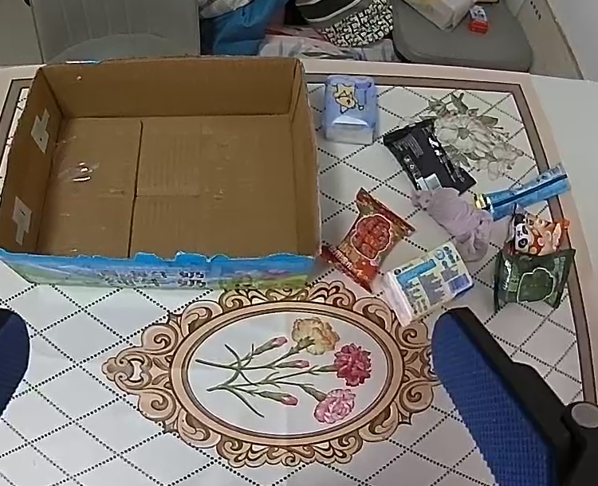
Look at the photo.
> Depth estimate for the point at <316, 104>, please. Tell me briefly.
The z-distance from the camera to the point at <316, 104> is 65.9 cm.
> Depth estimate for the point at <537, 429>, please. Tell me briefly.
The z-distance from the camera to the point at <537, 429> is 8.0 cm.
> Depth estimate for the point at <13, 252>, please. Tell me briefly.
The z-distance from the camera to the point at <13, 252> is 42.3 cm.
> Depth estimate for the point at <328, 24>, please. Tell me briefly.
The z-distance from the camera to the point at <328, 24> is 114.6 cm.
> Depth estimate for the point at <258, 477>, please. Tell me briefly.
The z-distance from the camera to the point at <258, 477> is 47.8 cm.
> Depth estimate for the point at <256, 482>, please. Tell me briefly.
The z-distance from the camera to the point at <256, 482> is 47.6 cm.
